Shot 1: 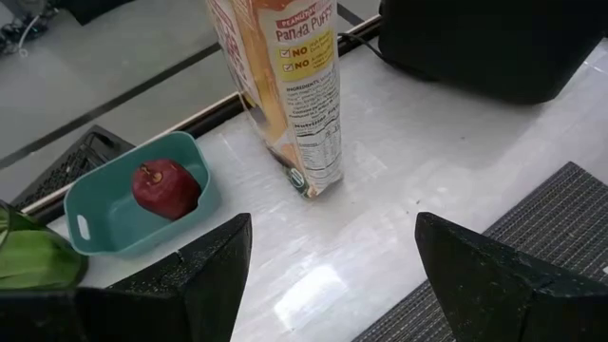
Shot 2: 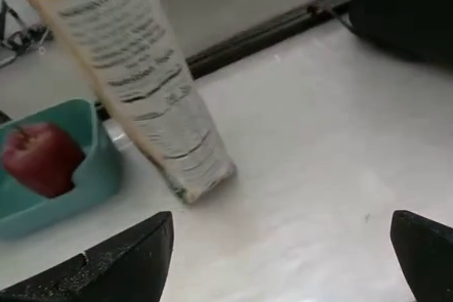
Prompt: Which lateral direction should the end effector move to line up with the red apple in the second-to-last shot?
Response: left

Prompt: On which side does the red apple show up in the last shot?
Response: left

